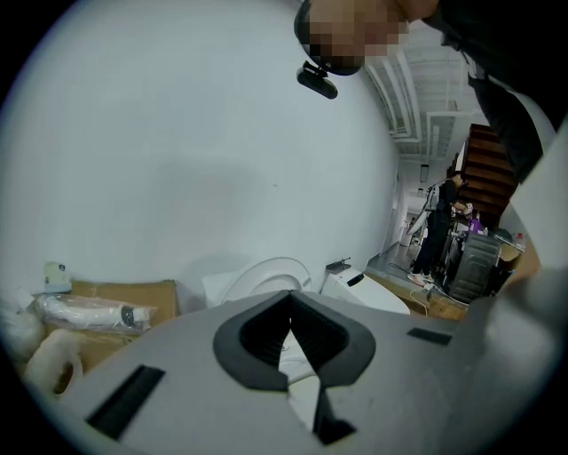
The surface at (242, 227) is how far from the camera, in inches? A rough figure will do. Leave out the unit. 20
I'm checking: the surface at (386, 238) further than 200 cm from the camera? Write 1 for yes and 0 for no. 1
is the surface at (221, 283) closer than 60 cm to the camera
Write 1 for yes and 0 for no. 1
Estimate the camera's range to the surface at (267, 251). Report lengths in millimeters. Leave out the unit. 620
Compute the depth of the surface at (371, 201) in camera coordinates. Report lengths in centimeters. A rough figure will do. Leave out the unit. 140
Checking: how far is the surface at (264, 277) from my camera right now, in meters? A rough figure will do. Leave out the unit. 0.35
